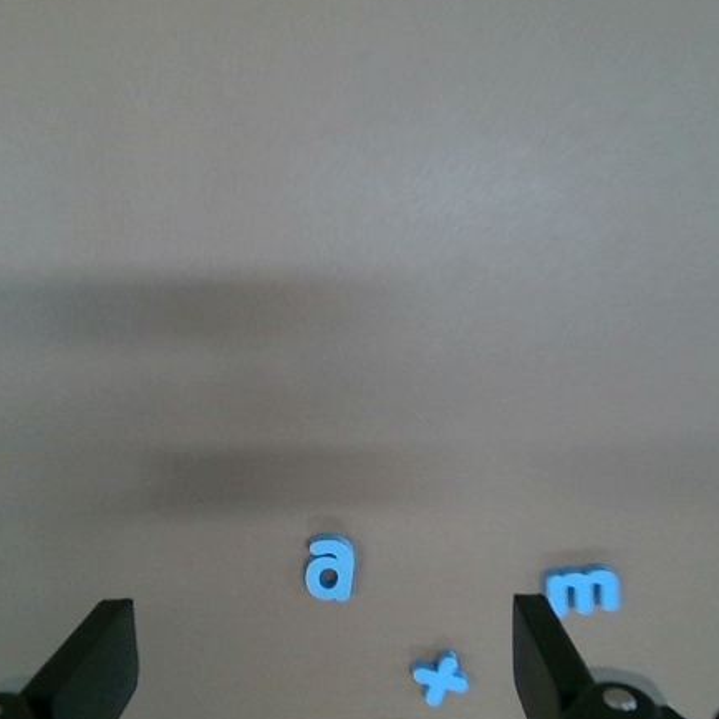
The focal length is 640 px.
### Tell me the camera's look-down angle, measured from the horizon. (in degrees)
80 deg

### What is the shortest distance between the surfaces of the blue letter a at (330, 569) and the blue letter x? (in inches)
2.1 inches

